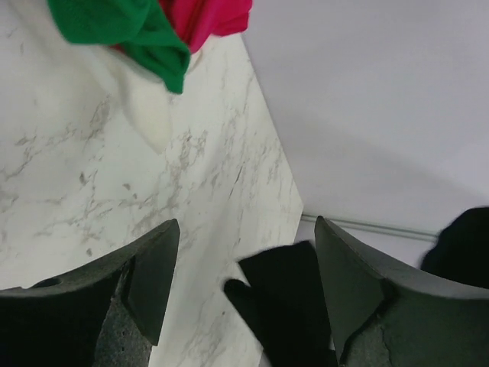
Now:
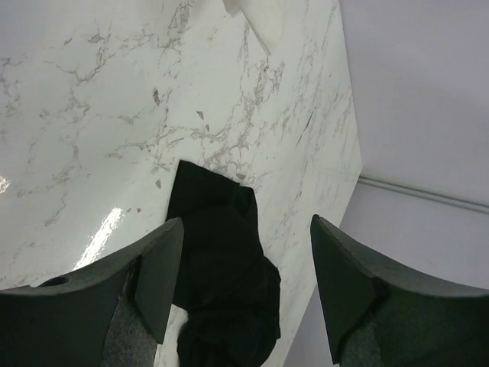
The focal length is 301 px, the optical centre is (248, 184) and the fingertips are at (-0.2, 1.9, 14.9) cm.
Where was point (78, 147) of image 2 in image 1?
[6, 232]
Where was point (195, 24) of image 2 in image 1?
[117, 114]
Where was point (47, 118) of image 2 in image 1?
out of view
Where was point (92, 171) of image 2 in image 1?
[21, 251]
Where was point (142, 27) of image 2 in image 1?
[66, 125]
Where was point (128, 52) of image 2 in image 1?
[54, 147]
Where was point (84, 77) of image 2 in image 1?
[12, 173]
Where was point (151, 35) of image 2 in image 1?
[75, 130]
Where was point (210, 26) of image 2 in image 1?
[131, 113]
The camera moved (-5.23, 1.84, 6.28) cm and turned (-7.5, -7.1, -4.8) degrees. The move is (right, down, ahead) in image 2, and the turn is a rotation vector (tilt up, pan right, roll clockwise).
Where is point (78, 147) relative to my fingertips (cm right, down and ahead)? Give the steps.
In image 1: (6, 232)
Lens distortion: small
Corrected for the turn = (6, 232) rotated by (7.5, 7.1, 4.8) degrees = (62, 173)
Disparity in y = 173 - 147 = 26 px
Pixels from centre = 173 - 184 = -11 px
Depth = (focal length * move down - pixels from centre * move ahead) / disparity = (301 * 1.84 - (-11) * 6.28) / 26 = (553.84 - (-69.08)) / 26 = 622.92 / 26 = 24.0 cm
Right of the camera ~ -13.8 cm
Down from the camera ~ -3.0 cm
From the fingertips = (right, down, depth) - fingertips = (-13.8, -3.0, 24.0) - (-0.2, 1.9, 14.9) = (-13.6, -4.9, 9.1) cm
Between the fingers? no
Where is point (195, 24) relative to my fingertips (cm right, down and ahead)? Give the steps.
In image 1: (117, 114)
Lens distortion: small
Corrected for the turn = (117, 114) rotated by (7.5, 7.1, 4.8) degrees = (163, 66)
Disparity in y = 66 - 24 = 42 px
Pixels from centre = 66 - 184 = -118 px
Depth = (focal length * move down - pixels from centre * move ahead) / disparity = (301 * 1.84 - (-118) * 6.28) / 42 = (553.84 - (-741.04)) / 42 = 1294.88 / 42 = 30.8 cm
Right of the camera ~ -5.5 cm
Down from the camera ~ -16.7 cm
From the fingertips = (right, down, depth) - fingertips = (-5.5, -16.7, 30.8) - (-0.2, 1.9, 14.9) = (-5.3, -18.6, 15.9) cm
Between the fingers? no
